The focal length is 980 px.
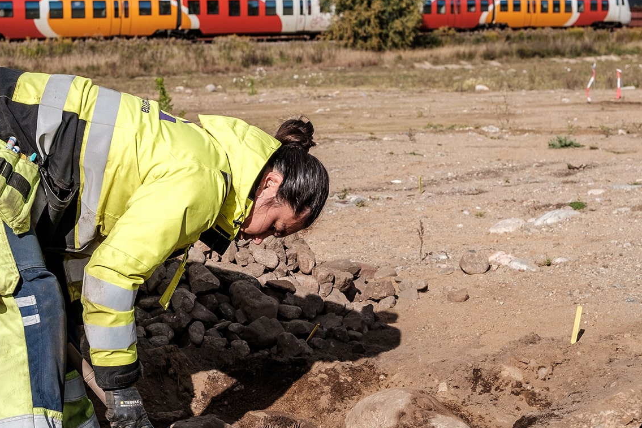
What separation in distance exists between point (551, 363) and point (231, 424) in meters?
1.69

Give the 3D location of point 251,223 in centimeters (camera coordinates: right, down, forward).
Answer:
(-25, 3, 357)

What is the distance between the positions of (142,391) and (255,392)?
63cm

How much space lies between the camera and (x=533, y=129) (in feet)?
46.3

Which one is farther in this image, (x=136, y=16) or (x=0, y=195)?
(x=136, y=16)

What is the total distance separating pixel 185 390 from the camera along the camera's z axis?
533cm

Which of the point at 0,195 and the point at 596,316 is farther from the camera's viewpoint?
the point at 596,316

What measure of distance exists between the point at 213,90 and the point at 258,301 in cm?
1546

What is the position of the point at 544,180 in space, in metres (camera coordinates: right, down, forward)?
(2.27, -0.34, 10.00)

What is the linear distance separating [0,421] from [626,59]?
1198 inches

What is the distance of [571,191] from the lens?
9247mm

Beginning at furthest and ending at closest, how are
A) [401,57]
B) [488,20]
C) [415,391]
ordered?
[488,20] > [401,57] > [415,391]

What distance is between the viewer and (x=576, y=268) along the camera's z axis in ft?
22.0

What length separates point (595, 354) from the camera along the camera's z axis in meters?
5.14

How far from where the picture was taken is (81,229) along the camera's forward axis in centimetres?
361

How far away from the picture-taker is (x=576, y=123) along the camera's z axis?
14692 millimetres

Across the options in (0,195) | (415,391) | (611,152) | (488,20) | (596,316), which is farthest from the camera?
(488,20)

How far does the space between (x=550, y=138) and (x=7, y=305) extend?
421 inches

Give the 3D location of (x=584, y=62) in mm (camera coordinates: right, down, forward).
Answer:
(7913, -4545, 29722)

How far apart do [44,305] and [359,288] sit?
10.4ft

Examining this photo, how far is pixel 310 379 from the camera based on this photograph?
5339 millimetres

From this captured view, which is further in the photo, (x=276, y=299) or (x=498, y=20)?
(x=498, y=20)

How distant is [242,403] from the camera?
5290mm
